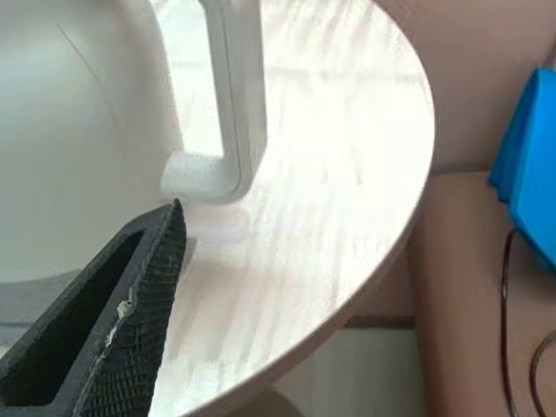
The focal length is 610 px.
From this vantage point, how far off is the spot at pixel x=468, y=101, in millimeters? Depth: 843 mm.
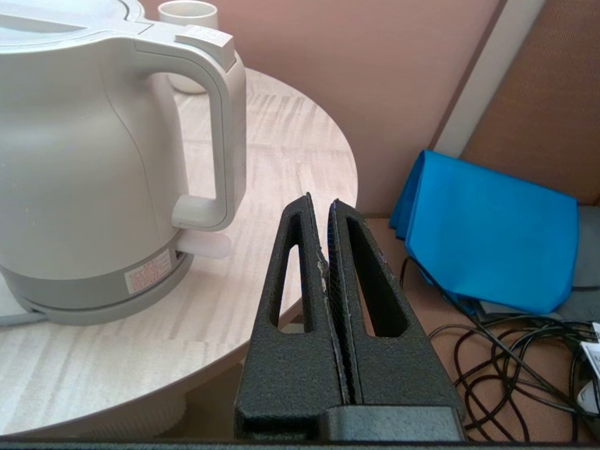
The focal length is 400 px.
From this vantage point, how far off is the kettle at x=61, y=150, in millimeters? Depth: 187 mm.
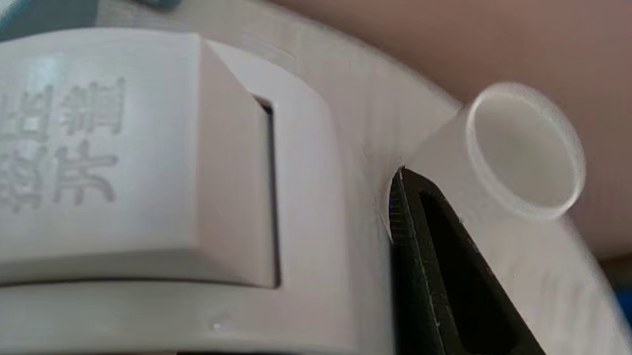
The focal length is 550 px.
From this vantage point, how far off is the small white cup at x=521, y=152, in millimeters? Depth: 323 mm.
